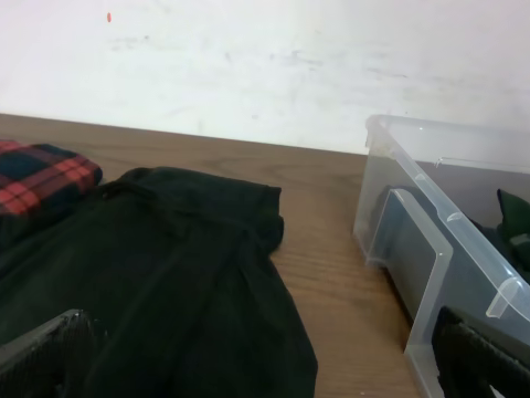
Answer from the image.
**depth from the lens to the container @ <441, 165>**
37.9 centimetres

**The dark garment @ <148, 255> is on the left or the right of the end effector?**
Left

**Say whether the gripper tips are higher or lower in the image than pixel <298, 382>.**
Higher

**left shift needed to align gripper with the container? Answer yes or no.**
No

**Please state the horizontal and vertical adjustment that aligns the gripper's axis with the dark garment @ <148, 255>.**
8.1 centimetres left and 8.7 centimetres down

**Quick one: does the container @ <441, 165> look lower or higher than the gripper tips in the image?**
Higher

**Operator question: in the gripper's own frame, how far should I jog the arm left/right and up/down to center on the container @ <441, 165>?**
19.8 centimetres right and 6.2 centimetres down

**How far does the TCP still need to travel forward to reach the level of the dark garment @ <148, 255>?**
15.6 centimetres

